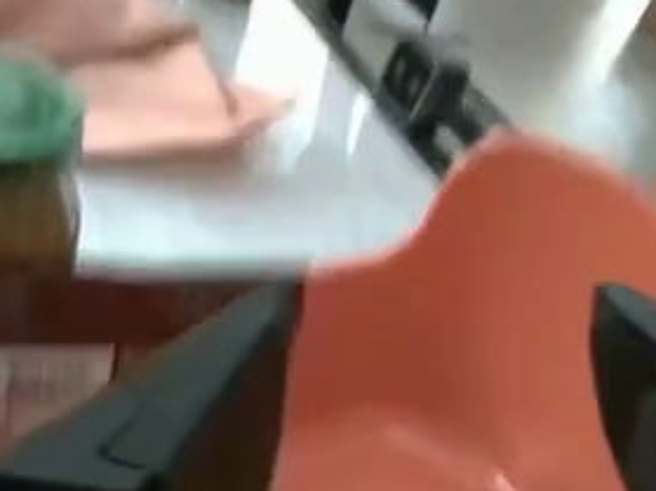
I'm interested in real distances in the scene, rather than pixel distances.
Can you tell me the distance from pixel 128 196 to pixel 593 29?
152.72 inches

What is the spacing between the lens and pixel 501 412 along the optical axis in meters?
0.266

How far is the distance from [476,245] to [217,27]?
0.316 meters

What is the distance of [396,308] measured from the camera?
25.7 centimetres

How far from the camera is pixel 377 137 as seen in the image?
0.458 meters

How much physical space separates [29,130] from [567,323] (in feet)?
0.543

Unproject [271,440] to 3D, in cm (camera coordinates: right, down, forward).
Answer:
(-0.7, 2.4, 9.7)

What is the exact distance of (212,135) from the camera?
37.5 centimetres

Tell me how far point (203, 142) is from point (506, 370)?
0.189m

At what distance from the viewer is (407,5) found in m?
3.142

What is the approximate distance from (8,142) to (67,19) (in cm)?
23.3

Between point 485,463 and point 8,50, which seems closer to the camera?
point 485,463

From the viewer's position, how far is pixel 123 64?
411 millimetres

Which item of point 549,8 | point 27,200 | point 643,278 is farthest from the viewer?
point 549,8

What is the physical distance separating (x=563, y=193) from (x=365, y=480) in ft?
0.398

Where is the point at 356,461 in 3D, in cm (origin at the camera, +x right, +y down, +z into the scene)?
(1.1, 7.6, 27.5)

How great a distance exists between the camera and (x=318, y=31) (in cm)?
54.1

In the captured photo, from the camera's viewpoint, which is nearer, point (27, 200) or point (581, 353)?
point (27, 200)

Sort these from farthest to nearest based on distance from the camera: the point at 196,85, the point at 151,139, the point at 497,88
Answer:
1. the point at 497,88
2. the point at 196,85
3. the point at 151,139

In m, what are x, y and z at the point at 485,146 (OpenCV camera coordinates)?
(0.049, -0.031, 0.233)

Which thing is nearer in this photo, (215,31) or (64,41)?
(64,41)

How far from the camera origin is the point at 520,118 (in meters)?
2.735

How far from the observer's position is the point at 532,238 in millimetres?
239
